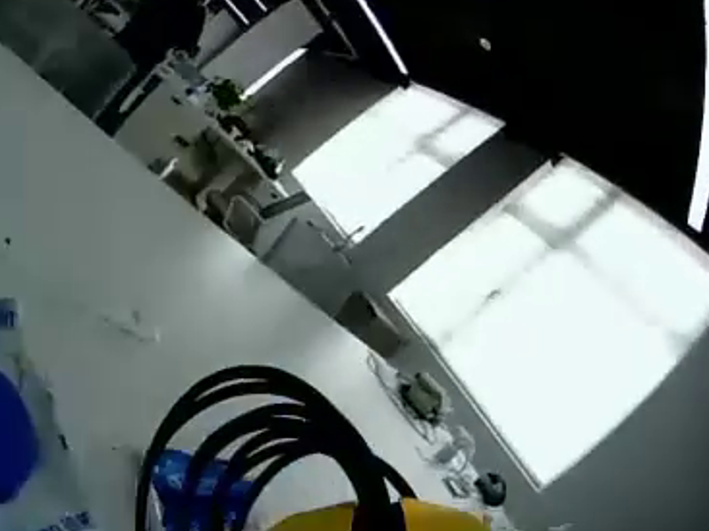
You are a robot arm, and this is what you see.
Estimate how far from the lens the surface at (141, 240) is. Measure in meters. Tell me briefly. It's about 0.62 m away.
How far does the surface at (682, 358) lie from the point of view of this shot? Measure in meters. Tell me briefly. About 1.70 m from the camera.
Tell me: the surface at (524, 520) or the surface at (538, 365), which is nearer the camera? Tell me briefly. The surface at (524, 520), I think.
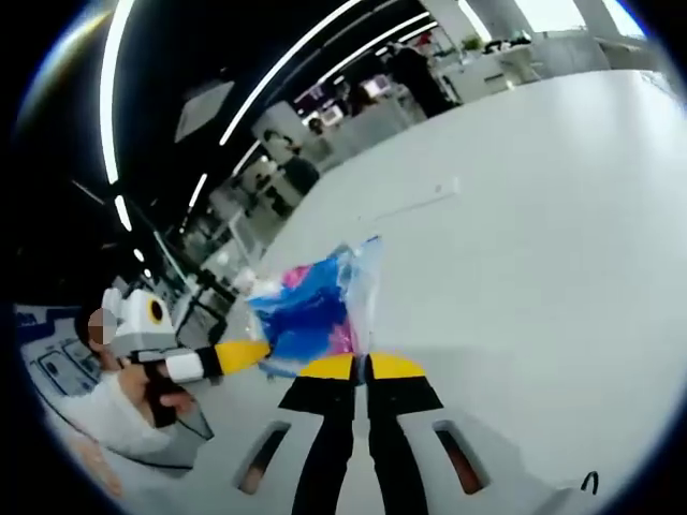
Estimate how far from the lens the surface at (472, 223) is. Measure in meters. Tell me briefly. It's about 0.29 m away.
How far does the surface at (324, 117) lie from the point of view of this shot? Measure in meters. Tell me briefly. About 3.20 m from the camera.
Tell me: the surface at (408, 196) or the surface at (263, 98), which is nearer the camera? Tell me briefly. The surface at (408, 196), I think.
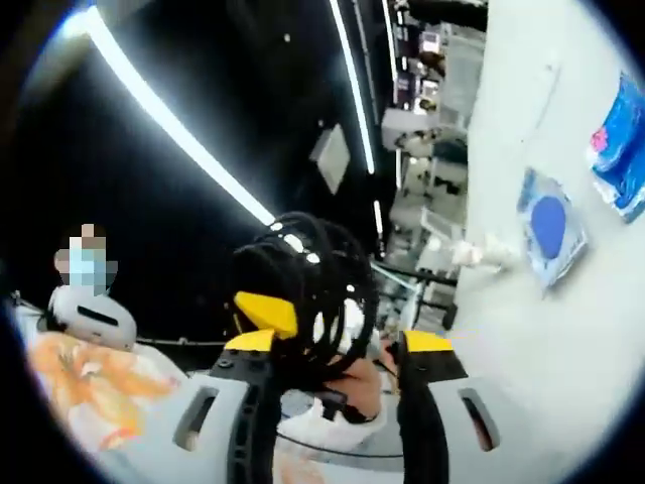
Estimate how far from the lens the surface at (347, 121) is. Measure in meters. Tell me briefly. It's about 3.64 m away.
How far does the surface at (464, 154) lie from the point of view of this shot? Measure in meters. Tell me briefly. About 2.70 m from the camera.
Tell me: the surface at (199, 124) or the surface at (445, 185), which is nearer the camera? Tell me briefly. The surface at (199, 124), I think.
